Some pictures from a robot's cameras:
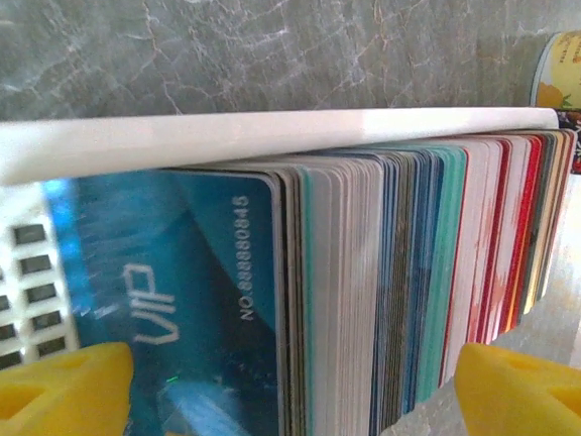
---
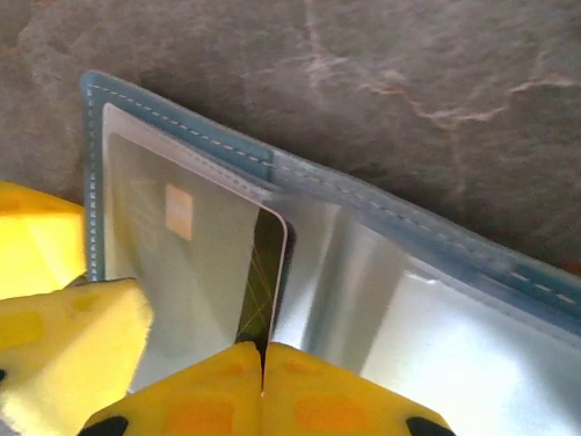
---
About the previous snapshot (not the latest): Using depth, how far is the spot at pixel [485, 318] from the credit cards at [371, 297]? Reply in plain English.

Straight-line distance, the spot at pixel [485, 318] to the credit cards at [371, 297]: 8.0 cm.

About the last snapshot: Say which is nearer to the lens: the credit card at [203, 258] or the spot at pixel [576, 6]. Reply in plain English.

Depth-wise, of the credit card at [203, 258] and the spot at pixel [576, 6], the nearer is the spot at pixel [576, 6].

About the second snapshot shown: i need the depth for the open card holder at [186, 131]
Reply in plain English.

Relative to the camera, the open card holder at [186, 131] sits at a depth of 9.3 cm.

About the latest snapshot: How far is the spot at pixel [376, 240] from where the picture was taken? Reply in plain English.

In camera coordinates, the spot at pixel [376, 240] has a depth of 7.8 cm.

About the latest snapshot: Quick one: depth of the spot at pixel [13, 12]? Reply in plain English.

The camera depth at the spot at pixel [13, 12] is 13.0 cm.

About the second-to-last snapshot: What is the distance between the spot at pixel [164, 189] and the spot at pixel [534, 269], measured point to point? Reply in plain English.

Between the spot at pixel [164, 189] and the spot at pixel [534, 269], the distance is 17.4 cm.

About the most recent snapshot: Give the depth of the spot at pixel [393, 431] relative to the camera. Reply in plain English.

Seen from the camera, the spot at pixel [393, 431] lies at a depth of 6.3 cm.

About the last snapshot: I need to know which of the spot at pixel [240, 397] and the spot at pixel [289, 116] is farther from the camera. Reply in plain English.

Comparing the spot at pixel [289, 116] and the spot at pixel [240, 397], the more distant object is the spot at pixel [289, 116].

